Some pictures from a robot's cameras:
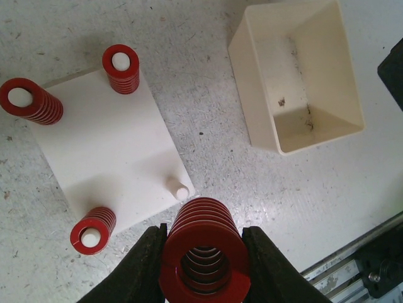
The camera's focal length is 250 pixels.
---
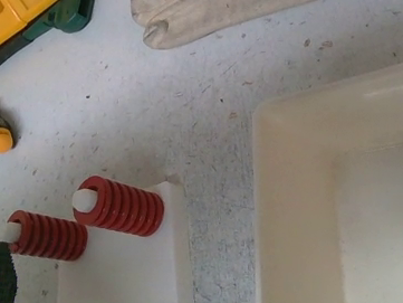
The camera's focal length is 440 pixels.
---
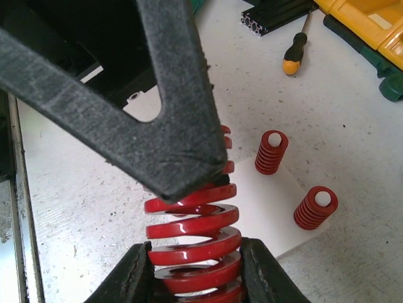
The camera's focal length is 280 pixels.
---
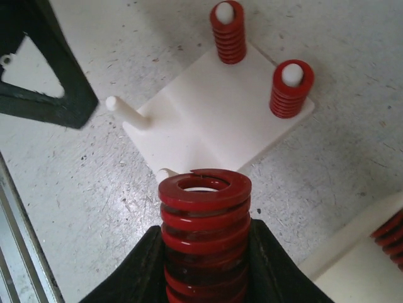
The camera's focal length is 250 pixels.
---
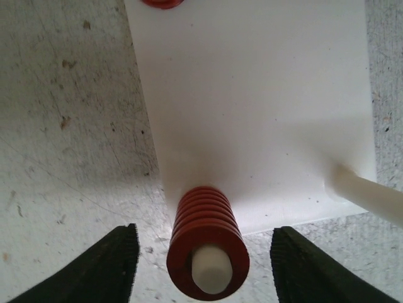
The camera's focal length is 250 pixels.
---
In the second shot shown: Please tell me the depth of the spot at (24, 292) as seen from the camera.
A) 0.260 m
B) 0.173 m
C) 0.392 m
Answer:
C)
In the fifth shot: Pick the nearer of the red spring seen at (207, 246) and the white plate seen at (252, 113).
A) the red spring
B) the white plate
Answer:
A)
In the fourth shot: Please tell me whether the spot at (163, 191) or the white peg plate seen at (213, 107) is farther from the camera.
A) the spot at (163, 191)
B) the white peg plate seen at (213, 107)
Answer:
B)
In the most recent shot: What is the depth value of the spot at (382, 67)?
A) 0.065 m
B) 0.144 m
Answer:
B)
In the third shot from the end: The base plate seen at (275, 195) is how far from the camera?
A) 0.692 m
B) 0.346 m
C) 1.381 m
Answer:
B)
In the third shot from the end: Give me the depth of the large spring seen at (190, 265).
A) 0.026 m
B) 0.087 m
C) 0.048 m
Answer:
B)
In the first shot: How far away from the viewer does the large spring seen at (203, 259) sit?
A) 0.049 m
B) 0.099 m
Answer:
B)
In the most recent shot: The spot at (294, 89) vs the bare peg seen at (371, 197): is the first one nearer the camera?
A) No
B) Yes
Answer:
A)
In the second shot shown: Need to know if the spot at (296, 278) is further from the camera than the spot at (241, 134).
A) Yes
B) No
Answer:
B)
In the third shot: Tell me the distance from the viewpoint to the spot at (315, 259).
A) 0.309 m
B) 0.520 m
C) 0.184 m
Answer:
A)
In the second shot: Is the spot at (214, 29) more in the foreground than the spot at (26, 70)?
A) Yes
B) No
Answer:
A)
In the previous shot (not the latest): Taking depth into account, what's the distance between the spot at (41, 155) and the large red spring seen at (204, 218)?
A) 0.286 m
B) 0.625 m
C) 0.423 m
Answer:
A)
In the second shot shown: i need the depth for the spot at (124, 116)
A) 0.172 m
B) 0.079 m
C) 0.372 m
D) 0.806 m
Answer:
C)
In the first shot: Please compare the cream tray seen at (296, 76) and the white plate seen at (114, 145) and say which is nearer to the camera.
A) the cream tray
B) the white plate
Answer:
B)
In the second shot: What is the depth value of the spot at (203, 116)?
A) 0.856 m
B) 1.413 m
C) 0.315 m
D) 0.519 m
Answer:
C)
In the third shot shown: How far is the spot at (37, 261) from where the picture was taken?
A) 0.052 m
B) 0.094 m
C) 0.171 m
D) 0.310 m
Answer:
D)
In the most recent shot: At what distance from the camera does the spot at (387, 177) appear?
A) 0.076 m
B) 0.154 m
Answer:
B)
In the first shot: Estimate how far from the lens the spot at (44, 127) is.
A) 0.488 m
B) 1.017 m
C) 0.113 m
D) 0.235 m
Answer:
D)
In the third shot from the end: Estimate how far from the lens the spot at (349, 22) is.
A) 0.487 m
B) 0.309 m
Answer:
A)
